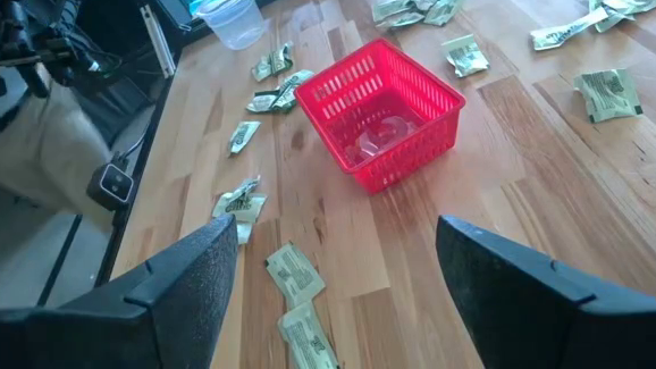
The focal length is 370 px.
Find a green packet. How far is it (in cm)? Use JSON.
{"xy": [607, 89], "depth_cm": 29.6}
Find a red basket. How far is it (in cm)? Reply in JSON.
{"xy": [375, 86], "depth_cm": 42.6}
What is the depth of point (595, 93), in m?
0.300
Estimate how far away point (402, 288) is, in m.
0.281
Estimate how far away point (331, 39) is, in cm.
55.9
